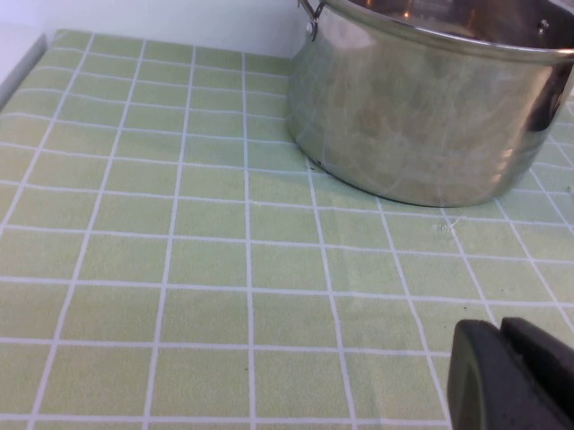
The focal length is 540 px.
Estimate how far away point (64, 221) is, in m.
0.339
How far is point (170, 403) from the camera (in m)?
0.256
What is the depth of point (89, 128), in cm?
42.3
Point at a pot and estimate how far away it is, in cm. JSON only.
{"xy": [425, 102], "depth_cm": 34.7}
